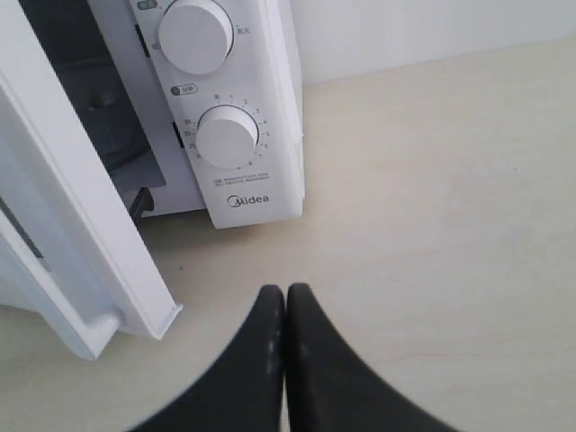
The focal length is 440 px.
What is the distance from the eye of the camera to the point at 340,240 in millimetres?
387

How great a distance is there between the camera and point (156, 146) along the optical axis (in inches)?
15.34

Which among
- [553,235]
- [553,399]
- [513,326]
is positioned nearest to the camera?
[553,399]

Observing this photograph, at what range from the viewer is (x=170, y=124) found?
1.219 feet

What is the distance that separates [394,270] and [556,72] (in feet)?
1.27

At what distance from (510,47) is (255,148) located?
48.0 cm

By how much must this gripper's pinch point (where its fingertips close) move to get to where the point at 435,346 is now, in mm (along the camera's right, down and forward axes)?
(97, 65, 170)

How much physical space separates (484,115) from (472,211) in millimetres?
172

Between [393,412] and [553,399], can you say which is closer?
[393,412]

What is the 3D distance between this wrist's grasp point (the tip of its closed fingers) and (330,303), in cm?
22.2

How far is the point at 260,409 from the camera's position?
0.210ft

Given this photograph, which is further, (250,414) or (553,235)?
(553,235)

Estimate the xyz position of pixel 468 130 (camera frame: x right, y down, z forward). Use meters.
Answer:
(0.199, -0.073, 0.488)

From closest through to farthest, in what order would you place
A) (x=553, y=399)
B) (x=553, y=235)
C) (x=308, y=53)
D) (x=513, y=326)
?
1. (x=553, y=399)
2. (x=513, y=326)
3. (x=553, y=235)
4. (x=308, y=53)

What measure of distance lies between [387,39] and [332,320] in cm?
45.0

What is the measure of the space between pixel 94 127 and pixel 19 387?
0.24m

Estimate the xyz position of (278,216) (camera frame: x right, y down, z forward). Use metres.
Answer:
(-0.007, 0.017, 0.390)

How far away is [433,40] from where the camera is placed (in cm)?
62.8

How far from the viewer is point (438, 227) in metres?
0.38

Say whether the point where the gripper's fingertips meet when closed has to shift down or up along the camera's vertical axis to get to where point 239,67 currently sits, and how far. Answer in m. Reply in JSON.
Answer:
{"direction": "up", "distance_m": 0.121}

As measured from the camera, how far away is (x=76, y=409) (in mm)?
305

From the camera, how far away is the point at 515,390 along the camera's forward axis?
25.9 centimetres

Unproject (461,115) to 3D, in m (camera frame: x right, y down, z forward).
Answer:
(0.201, -0.095, 0.515)

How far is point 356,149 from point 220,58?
24.7 centimetres

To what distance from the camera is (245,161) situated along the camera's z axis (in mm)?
336

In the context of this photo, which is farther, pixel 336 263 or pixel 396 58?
pixel 396 58

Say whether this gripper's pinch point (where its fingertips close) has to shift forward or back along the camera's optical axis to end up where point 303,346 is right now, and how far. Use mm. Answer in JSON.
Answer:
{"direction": "back", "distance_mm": 34}
